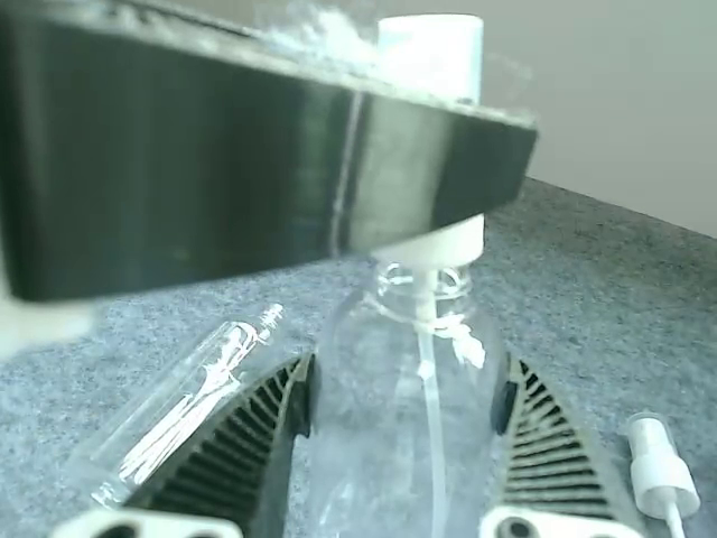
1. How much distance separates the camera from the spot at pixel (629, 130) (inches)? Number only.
15.5
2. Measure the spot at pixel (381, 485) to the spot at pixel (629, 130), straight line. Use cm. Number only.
37.6
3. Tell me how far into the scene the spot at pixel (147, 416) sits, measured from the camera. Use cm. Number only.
22.9
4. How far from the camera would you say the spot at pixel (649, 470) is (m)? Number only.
0.207
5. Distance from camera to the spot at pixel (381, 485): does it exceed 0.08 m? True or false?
True
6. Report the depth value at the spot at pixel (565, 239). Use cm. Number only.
37.7
